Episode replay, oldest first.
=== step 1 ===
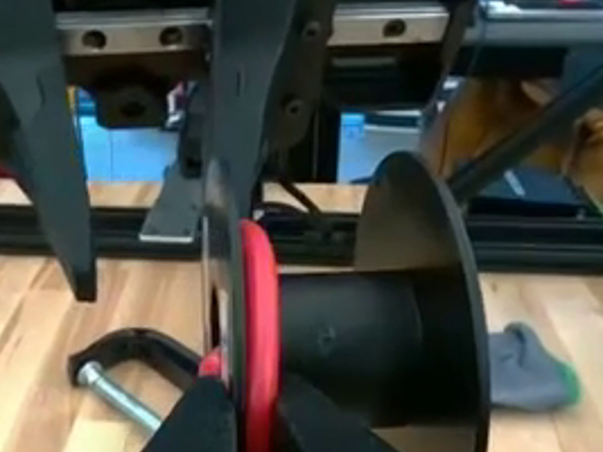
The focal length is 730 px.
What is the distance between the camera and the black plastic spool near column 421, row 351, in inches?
5.8 inches from the camera.
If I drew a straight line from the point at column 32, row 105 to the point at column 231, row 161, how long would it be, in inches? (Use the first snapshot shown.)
About 1.8 inches apart.
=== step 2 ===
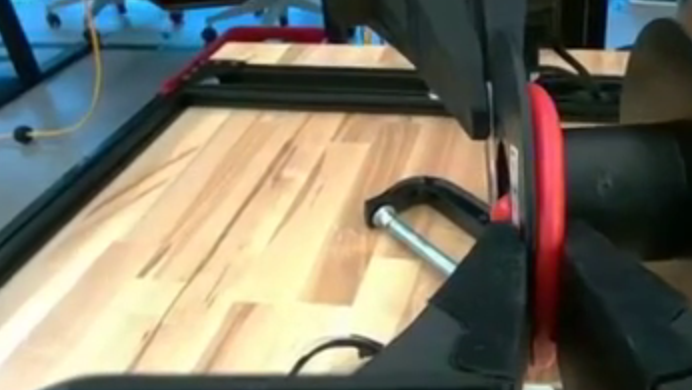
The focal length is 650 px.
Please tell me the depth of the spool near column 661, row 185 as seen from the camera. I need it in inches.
Around 4.4 inches.
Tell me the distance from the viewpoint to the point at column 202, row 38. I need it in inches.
That's 127.1 inches.
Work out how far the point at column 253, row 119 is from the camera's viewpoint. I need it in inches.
The depth is 28.5 inches.
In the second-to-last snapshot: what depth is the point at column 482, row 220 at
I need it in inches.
Roughly 28.5 inches from the viewpoint.
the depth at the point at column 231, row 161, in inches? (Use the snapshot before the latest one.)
Close to 6.1 inches.
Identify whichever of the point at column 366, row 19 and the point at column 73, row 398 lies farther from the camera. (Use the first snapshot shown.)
Probably the point at column 73, row 398.
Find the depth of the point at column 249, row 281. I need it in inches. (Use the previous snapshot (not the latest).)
That's 4.1 inches.
